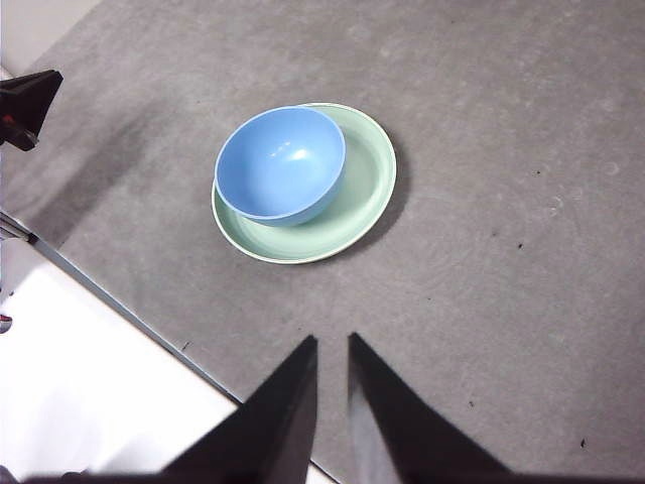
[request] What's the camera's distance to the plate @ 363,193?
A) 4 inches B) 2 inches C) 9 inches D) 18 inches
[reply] D)
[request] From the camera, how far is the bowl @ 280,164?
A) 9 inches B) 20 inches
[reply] B)
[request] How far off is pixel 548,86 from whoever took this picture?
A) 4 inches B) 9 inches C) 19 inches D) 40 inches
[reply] C)
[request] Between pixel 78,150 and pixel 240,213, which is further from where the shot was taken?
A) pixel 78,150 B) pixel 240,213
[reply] A)
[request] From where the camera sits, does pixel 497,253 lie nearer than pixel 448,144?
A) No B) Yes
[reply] B)
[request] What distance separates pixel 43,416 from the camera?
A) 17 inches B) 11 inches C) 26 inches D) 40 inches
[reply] A)
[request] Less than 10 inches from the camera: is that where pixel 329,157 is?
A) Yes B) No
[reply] B)
